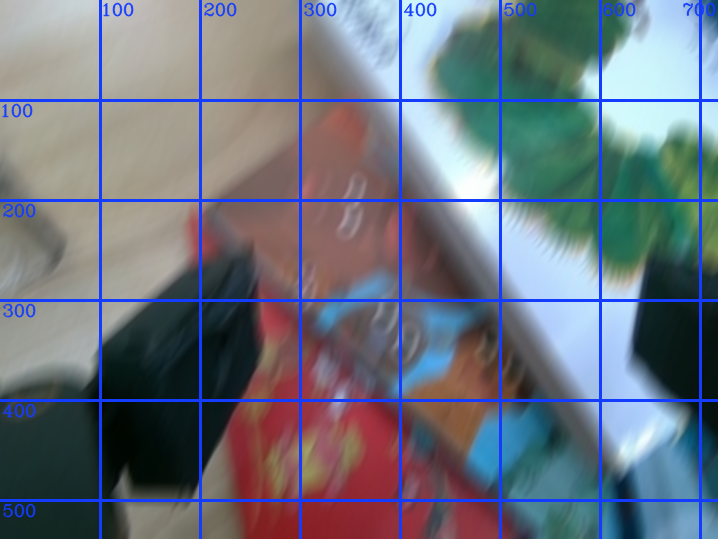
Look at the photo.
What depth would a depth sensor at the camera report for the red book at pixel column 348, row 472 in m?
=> roughly 0.132 m
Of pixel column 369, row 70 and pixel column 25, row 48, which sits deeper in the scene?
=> pixel column 25, row 48
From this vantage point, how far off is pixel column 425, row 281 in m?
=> roughly 0.142 m
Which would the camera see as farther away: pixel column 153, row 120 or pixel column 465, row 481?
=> pixel column 153, row 120
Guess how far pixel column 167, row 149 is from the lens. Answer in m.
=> roughly 0.166 m
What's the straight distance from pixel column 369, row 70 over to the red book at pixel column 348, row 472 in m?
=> roughly 0.112 m
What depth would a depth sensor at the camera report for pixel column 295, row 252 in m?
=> roughly 0.139 m
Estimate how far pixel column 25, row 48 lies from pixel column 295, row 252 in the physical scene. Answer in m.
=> roughly 0.119 m
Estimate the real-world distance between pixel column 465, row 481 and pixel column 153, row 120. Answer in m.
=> roughly 0.151 m
